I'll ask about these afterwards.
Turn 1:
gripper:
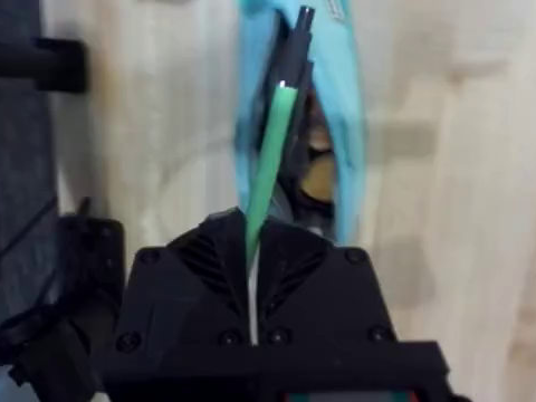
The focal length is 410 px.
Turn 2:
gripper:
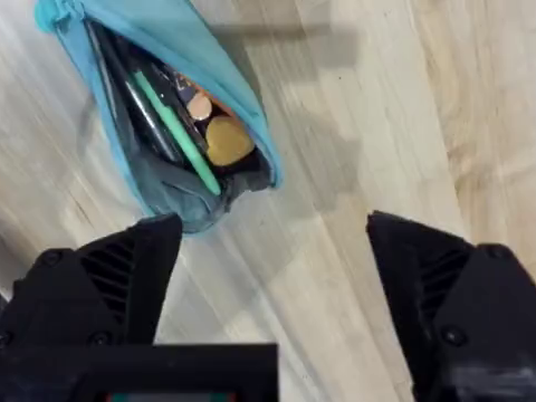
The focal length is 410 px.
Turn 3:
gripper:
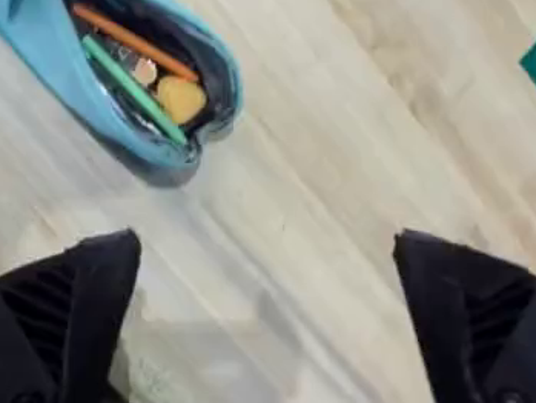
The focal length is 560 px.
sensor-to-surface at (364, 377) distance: 53 cm
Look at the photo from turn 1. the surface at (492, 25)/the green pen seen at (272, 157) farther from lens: the surface at (492, 25)
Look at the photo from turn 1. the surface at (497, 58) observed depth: 34 cm
